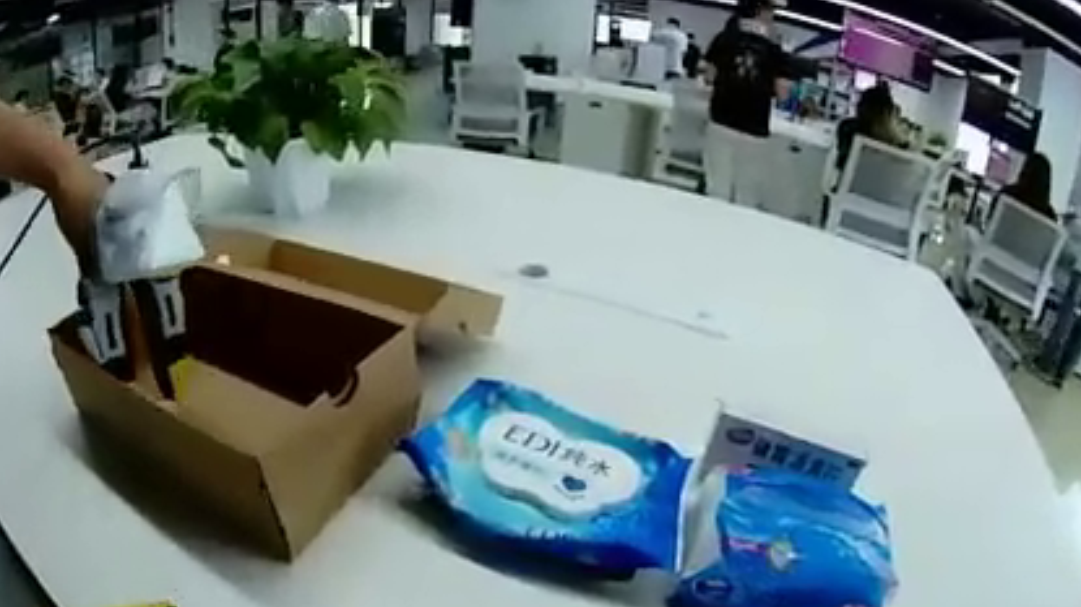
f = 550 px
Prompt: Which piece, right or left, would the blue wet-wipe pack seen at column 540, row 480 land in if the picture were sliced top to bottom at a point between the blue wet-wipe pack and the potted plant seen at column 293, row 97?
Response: Right.

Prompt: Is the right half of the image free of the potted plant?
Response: Yes.

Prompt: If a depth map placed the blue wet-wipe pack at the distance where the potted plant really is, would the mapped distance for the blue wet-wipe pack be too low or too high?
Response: Too high.

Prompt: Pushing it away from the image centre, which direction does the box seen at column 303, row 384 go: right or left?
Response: Left.

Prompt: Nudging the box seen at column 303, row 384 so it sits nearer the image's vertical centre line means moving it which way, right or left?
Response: Right.

